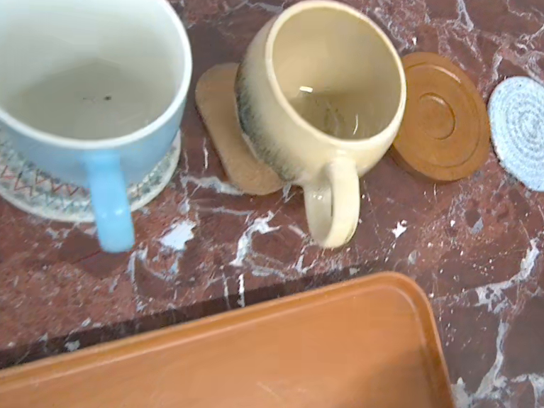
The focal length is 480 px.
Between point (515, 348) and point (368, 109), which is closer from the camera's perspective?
point (368, 109)

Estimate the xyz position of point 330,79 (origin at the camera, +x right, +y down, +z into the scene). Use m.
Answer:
(0.044, -0.085, 0.352)

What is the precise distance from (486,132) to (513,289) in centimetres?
13.2

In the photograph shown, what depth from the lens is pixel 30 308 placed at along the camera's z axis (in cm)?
30.9

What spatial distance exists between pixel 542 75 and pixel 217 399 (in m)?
0.409

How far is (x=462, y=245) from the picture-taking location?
0.375m

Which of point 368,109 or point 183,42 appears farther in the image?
point 368,109

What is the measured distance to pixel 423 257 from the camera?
364mm

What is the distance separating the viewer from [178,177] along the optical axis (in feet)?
1.122

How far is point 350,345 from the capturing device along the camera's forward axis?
333 millimetres

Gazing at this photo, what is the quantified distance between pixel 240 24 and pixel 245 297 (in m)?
0.188

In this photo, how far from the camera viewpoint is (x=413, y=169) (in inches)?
14.62

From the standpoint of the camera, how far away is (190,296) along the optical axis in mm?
325

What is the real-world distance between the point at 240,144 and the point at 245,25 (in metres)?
0.092

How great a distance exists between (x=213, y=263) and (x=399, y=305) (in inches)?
5.27

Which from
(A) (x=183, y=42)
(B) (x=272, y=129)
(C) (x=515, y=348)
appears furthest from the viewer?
(C) (x=515, y=348)

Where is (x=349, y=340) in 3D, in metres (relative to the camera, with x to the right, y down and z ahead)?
(0.055, 0.090, 0.333)

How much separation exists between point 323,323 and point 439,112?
0.639 feet

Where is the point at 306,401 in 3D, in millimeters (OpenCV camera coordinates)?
(25, 121, 319)

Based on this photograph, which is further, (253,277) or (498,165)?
(498,165)

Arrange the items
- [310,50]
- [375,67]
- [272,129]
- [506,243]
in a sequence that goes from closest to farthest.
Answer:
[272,129]
[375,67]
[310,50]
[506,243]

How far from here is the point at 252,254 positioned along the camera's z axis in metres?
0.340

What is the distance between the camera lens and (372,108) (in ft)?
1.040
